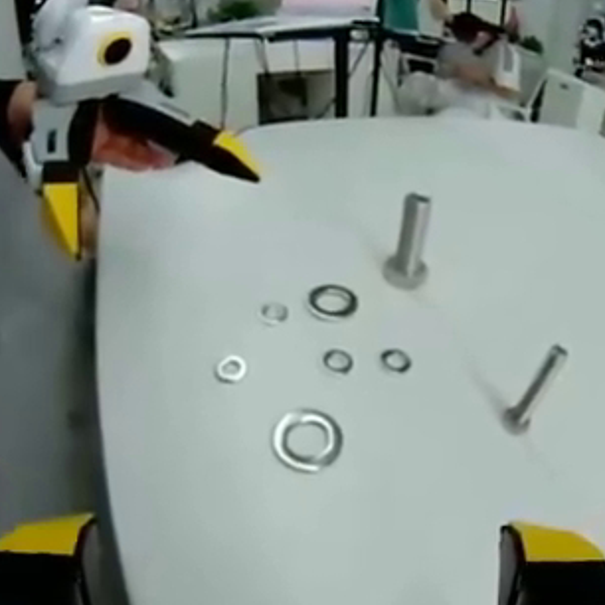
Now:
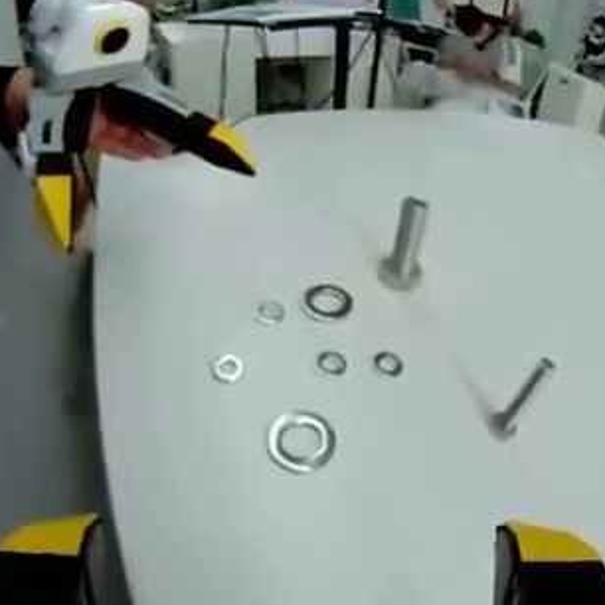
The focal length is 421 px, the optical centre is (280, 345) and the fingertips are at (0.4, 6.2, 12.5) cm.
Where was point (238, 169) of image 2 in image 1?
[242, 175]
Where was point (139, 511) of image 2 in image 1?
[141, 514]
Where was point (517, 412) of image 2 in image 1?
[529, 405]
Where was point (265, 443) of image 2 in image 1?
[271, 443]
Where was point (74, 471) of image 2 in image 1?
[78, 475]
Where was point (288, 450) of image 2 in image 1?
[293, 449]
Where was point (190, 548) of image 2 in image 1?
[192, 551]
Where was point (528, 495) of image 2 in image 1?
[542, 490]
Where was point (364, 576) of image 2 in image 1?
[374, 577]
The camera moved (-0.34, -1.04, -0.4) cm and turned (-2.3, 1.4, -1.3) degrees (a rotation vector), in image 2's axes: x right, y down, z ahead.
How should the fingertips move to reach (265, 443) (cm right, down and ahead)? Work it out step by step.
Match in image 1: (271, 443)
Lens distortion: small
With the camera's turn undone = (271, 443) rotated by (2.3, -1.4, 1.3) degrees = (259, 425)
Shift in y = 425 - 443 = -18 px
Pixels from centre = 425 - 345 = 80 px
Depth = (focal length * move down - pixels from centre * move ahead) / shift = (421 * (-1.04) - 80 * (-0.4)) / (-18) = (-437.84 - (-32)) / (-18) = -405.84 / (-18) = 22.5 cm
Right of the camera = (x - centre x) * depth / focal length = (265 - 280) * 22.5 / 421 = -0.8 cm
Down from the camera = (y - centre y) * depth / focal length = (443 - 345) * 22.5 / 421 = 5.2 cm
Offset = (right, down, depth) - fingertips = (-0.8, 5.2, 22.5) - (0.4, 6.2, 12.5) = (-1.2, -1.0, 10.0) cm
If I closed now, would that point be between the fingertips? no
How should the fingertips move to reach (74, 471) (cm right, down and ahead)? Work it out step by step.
Match in image 1: (78, 475)
Lens distortion: large, but it has little effect on this depth
With the camera's turn undone = (78, 475) rotated by (2.3, -1.4, 1.3) degrees = (65, 453)
Shift in y = 453 - 471 = -18 px
Pixels from centre = 453 - 345 = 108 px
Depth = (focal length * move down - pixels from centre * move ahead) / shift = (421 * (-1.04) - 108 * (-0.4)) / (-18) = (-437.84 - (-43.2)) / (-18) = -394.64 / (-18) = 21.9 cm
Right of the camera: about -12.2 cm
Down from the camera: about 7.4 cm
Offset = (right, down, depth) - fingertips = (-12.2, 7.4, 21.9) - (0.4, 6.2, 12.5) = (-12.6, 1.2, 9.4) cm
If I closed now, would that point be between the fingertips? no
